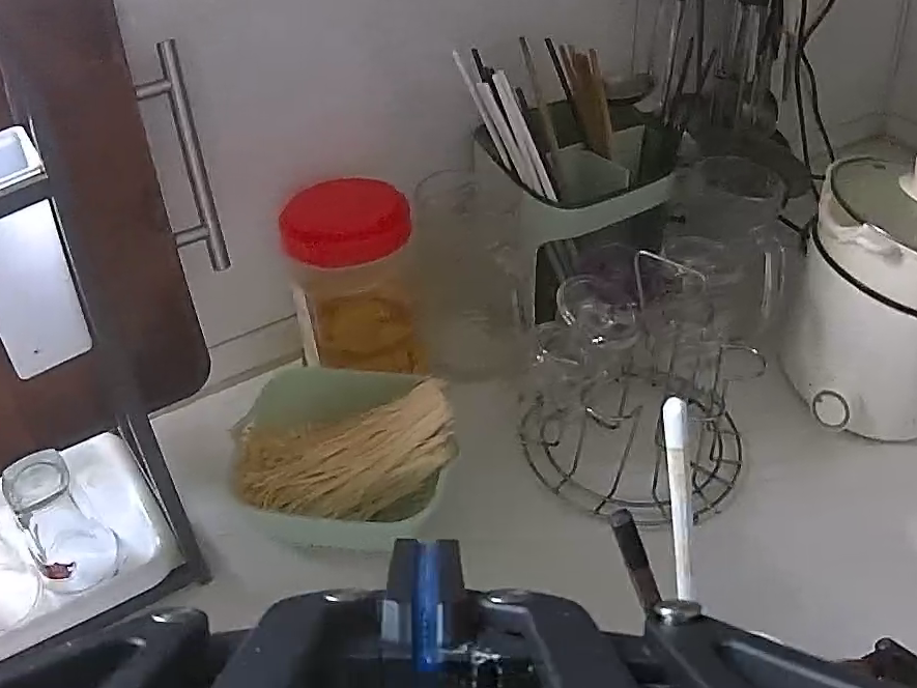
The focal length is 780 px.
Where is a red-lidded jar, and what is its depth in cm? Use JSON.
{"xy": [344, 233], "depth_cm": 50.3}
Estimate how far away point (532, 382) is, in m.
0.626
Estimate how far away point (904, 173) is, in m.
0.511
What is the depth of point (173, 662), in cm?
8.3
